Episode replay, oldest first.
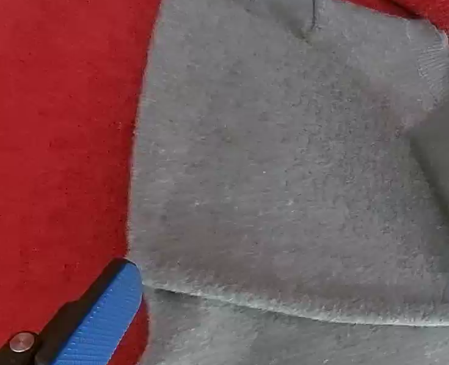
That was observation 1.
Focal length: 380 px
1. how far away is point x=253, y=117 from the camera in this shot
0.200 m.
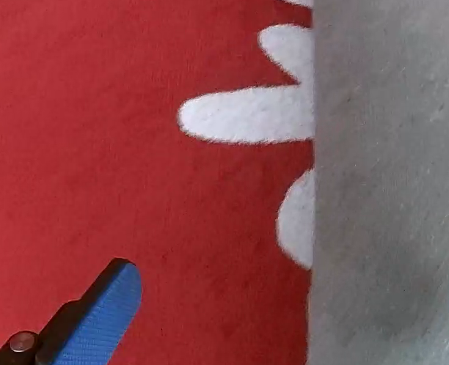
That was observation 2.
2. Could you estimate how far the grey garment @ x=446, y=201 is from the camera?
0.118 m.
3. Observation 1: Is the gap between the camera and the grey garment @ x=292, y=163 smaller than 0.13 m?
No.
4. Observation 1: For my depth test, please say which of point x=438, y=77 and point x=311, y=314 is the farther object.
Point x=438, y=77.
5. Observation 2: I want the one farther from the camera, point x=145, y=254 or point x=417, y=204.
Point x=145, y=254.
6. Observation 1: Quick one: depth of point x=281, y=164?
0.201 m.
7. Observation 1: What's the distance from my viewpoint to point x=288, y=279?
0.189 m.
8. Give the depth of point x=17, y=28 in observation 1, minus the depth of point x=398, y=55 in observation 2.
0.053 m.
